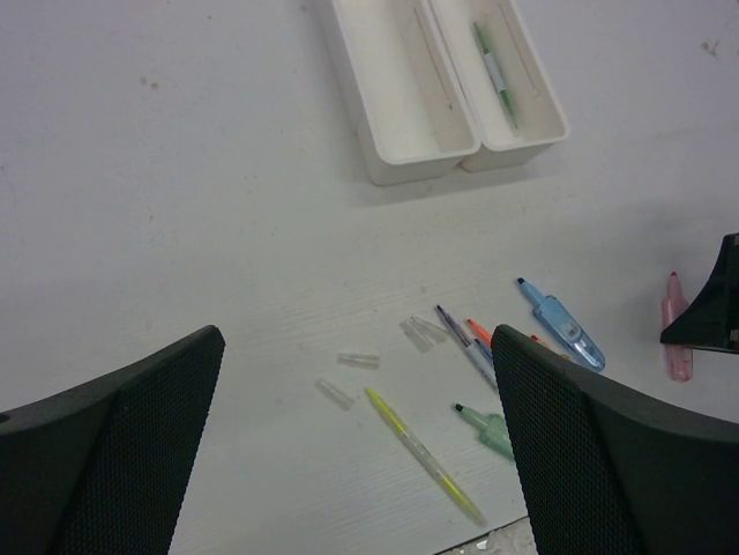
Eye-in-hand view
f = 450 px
Input: Sliding the pink highlighter at (673,305) away from the blue highlighter at (550,312)? Push it right or left, as the camera sees it?
A. right
B. left
Output: A
Input: If the pink highlighter at (673,305) were moved slightly leftward in the frame, would it get farther from the yellow pen at (440,474) in the image?
A. no
B. yes
Output: A
Input: If air were blown at the blue highlighter at (550,312) from the outside inward toward the photo's middle, which way would the blue highlighter at (550,312) be pushed, left or right?
A. left
B. right
Output: A
Input: For the green pen at (493,430) to come early in a sideways sweep across the picture, which side should the sweep start on, left or right?
A. right
B. left
Output: A
